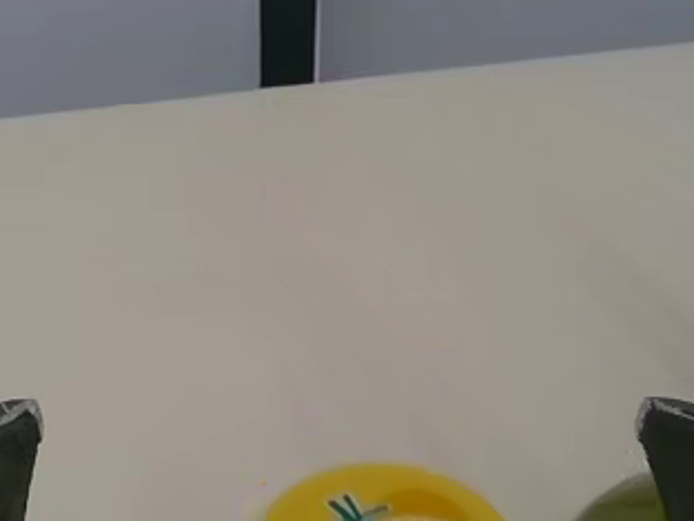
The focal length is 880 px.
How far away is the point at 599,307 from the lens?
0.372m

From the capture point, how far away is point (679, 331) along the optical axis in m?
0.359

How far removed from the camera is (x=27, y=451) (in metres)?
0.090

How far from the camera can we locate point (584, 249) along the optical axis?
1.349ft

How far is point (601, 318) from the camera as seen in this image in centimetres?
36.5

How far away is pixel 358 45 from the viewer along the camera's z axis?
0.761 meters

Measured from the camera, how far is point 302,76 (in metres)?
0.746
